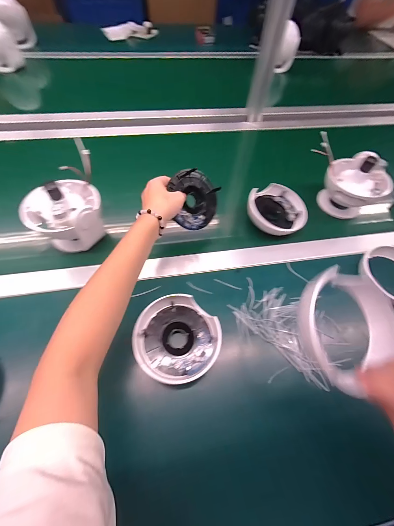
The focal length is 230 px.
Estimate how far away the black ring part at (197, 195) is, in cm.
40.7
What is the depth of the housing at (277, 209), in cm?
45.8
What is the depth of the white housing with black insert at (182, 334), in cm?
32.6
